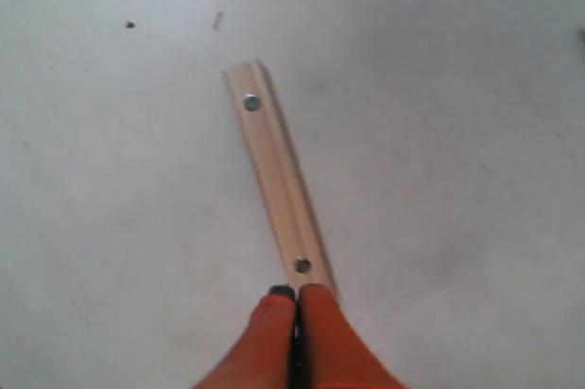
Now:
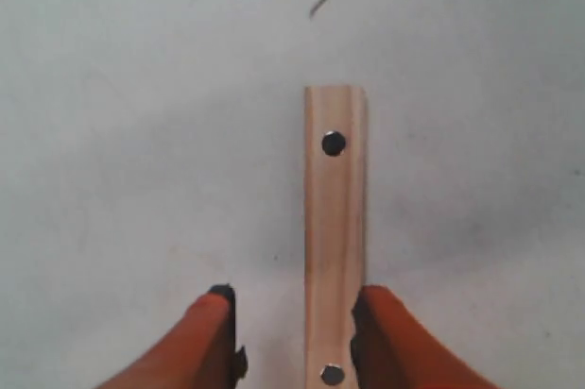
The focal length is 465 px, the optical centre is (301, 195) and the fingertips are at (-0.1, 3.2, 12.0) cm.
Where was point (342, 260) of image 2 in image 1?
[285, 187]
